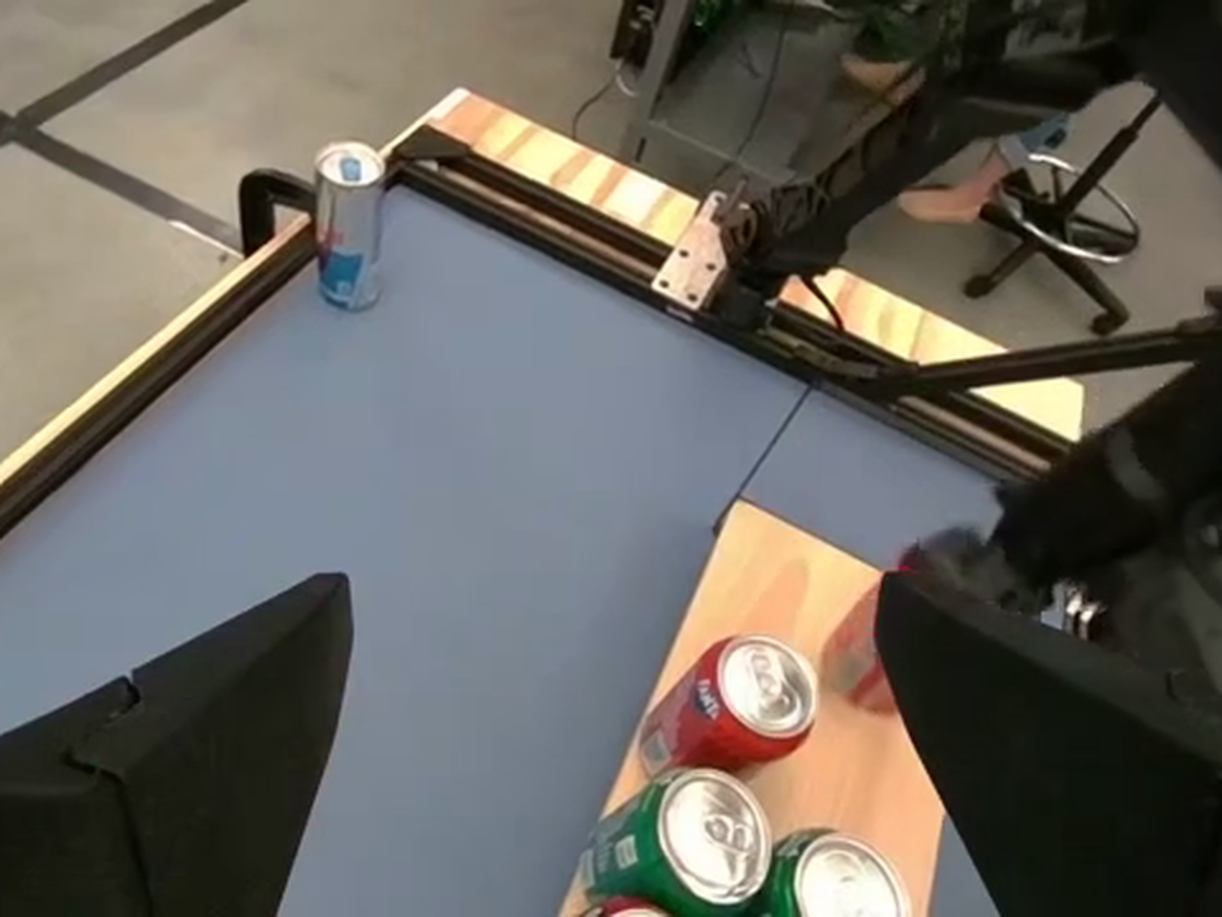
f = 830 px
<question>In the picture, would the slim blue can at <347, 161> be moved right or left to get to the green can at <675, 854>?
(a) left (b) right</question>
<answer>(b) right</answer>
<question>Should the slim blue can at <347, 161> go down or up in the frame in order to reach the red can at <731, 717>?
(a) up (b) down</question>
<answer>(b) down</answer>
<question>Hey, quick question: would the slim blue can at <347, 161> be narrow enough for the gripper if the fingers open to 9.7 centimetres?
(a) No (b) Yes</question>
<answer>(b) Yes</answer>
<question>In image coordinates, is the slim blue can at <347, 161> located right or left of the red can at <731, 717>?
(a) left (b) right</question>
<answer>(a) left</answer>
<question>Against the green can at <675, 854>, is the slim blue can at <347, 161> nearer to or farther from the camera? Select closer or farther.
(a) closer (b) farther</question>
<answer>(b) farther</answer>
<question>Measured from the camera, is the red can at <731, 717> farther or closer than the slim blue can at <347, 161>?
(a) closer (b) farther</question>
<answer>(a) closer</answer>
